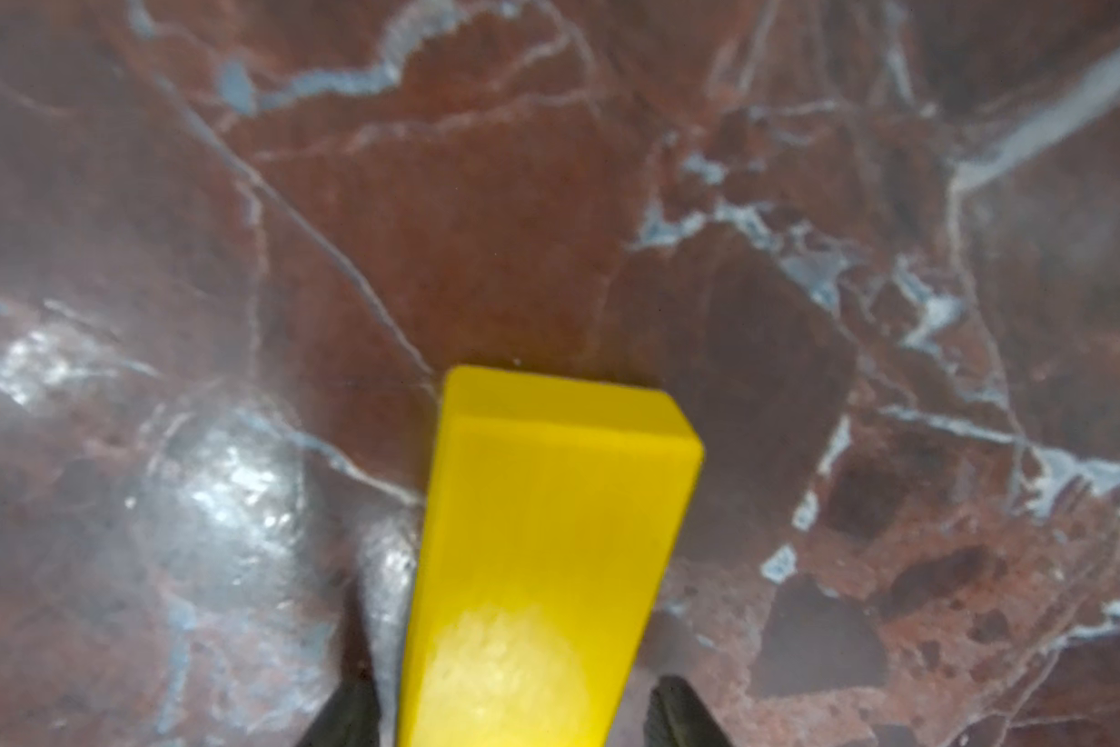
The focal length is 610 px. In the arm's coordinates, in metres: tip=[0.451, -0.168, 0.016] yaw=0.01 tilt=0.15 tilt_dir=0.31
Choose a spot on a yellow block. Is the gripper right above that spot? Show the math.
Yellow block: at (561, 463)
Going straight down, the gripper lands at: (514, 711)
Gap right in the image ≈ 0.003 m
Gap up in the image ≈ 0.049 m
Image right, in the arm's axes = (cos(yaw), sin(yaw)) = (cos(0.01), sin(0.01)) = (1.000, 0.010)
Image up, in the arm's axes = (-sin(yaw), cos(yaw)) = (-0.010, 1.000)
Move = gap right × image right + gap up × image up = 0.003 × (1.000, 0.010) + 0.049 × (-0.010, 1.000) = (0.003, 0.049) m
Target = tip + move = (0.451, -0.168) + (0.003, 0.049) = (0.454, -0.119) m
Distance to move = √(0.003² + 0.049²) = 0.049 m
Lined up (within 0.02 m)? 0.049 ≥ 0.02, so no
